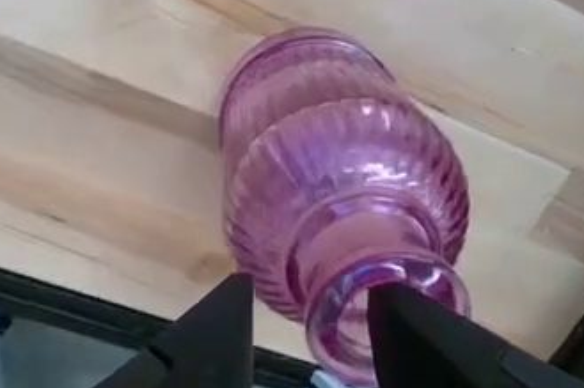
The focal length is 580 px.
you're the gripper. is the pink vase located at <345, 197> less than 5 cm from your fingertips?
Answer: yes
